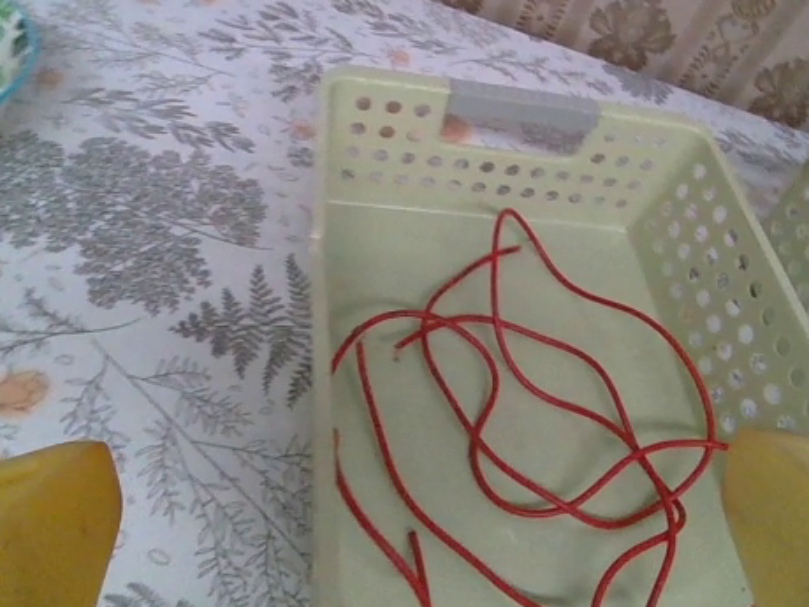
Ignoring sideways offset, the red coil @ (539, 398) is ahead of the fingertips along the tool axis by 18.6 cm.
Taken left-right from the claw, the red coil @ (539, 398) is located 6.0 cm to the right.
